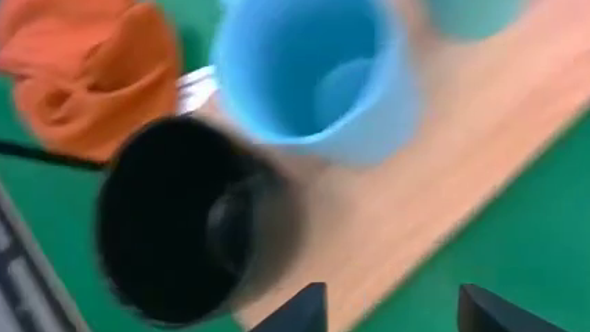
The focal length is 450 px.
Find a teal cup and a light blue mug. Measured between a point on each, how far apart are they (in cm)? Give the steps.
Teal cup: at (476, 4), depth ≈ 22.9 cm
Light blue mug: at (310, 54), depth ≈ 26.2 cm
Difference across the image ≈ 9.0 cm
Depth difference = 26.2 - 22.9 = 3.3 cm
Distance = √(difference across the image² + depth difference²) = √(9.0² + 3.3²) = 9.6 cm
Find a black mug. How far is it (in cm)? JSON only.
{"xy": [195, 206], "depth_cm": 32.0}
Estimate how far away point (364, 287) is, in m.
0.286
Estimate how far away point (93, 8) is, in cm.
41.8
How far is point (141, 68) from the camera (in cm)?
39.5
